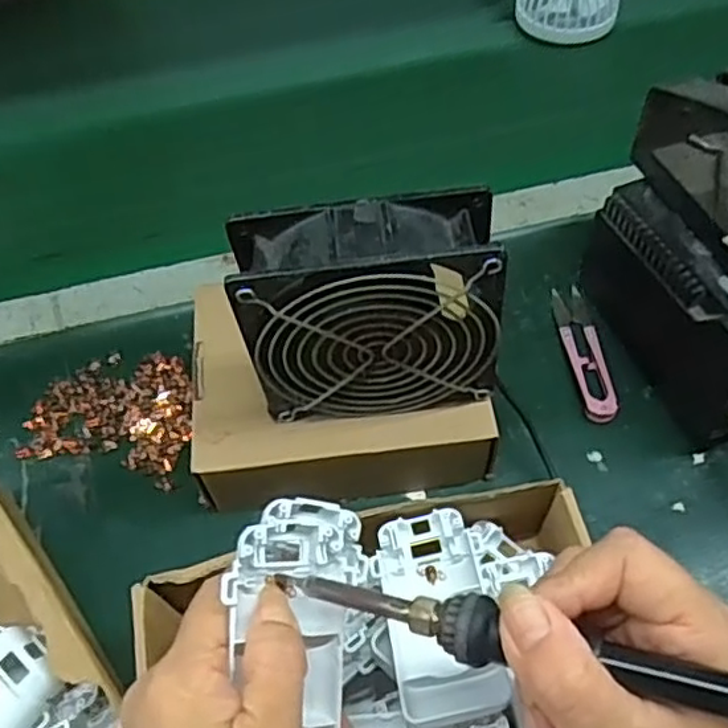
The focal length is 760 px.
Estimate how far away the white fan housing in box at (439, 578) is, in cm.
34.1
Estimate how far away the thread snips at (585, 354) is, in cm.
48.4
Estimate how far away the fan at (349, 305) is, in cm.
36.8
